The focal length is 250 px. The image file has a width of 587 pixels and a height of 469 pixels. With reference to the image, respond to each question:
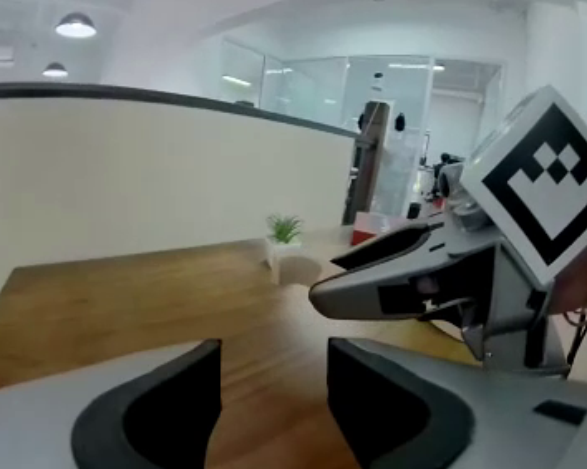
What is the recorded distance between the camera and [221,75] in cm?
296.0

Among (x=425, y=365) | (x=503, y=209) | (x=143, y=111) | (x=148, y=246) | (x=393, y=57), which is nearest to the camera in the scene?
(x=425, y=365)

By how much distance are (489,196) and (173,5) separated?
4.10 meters

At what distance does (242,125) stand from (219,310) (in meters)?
0.45

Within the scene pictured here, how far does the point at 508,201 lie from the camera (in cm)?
8.9

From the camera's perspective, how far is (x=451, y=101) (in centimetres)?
304.1

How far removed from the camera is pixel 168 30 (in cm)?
253.0

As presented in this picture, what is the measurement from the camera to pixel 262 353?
9.74 inches

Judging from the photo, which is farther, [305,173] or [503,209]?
[305,173]

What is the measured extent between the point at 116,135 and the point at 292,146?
0.53 metres

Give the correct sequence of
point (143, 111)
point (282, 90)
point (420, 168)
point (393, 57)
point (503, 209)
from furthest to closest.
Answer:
point (282, 90)
point (420, 168)
point (393, 57)
point (143, 111)
point (503, 209)

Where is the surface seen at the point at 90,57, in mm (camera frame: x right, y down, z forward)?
(-3529, -3091, 2955)

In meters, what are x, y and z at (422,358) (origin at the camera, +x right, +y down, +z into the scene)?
(0.042, 0.040, 0.073)

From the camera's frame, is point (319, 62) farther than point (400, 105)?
Yes

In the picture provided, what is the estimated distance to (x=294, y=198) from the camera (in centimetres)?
83.5

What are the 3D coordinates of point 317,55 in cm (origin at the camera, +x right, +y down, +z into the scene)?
(41.7, -279.5, 337.4)

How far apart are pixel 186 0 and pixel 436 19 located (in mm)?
3185

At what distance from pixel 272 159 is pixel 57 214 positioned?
536mm

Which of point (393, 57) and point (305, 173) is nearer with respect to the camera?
point (305, 173)

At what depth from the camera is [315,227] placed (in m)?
1.03

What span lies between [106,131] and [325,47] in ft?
13.35

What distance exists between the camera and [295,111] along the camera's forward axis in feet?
13.05

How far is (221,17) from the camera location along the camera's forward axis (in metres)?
2.04
